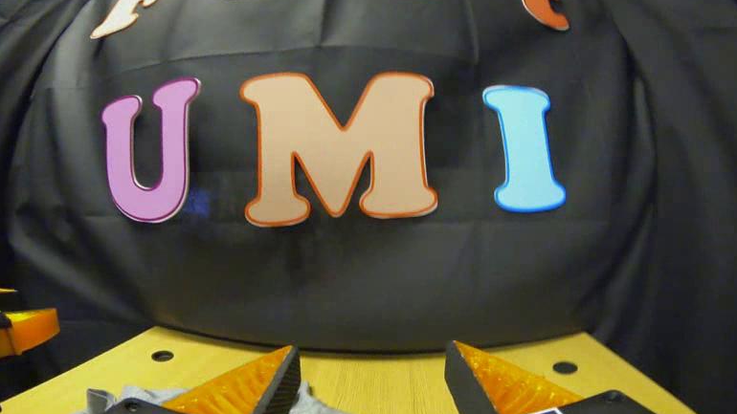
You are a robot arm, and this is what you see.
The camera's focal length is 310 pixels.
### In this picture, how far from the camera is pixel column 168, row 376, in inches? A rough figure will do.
17 inches

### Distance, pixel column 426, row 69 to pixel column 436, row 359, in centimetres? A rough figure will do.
68 centimetres

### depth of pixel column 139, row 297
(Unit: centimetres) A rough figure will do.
52 centimetres

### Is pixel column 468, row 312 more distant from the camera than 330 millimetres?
Yep

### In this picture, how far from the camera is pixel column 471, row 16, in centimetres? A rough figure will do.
57 centimetres

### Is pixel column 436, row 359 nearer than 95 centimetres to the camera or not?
Yep

